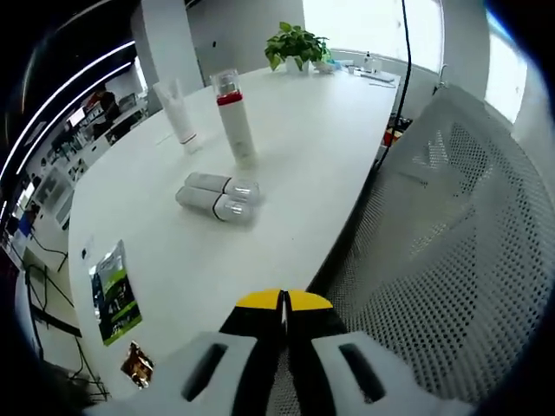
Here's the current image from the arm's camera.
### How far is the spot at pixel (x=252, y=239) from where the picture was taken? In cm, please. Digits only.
21.2

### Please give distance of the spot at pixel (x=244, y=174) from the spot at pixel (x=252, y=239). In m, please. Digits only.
0.123

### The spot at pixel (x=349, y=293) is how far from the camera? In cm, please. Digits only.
16.3

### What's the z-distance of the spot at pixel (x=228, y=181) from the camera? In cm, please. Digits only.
24.0

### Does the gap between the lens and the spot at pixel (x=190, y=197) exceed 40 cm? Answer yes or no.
No.

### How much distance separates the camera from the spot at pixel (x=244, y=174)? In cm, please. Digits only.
29.1

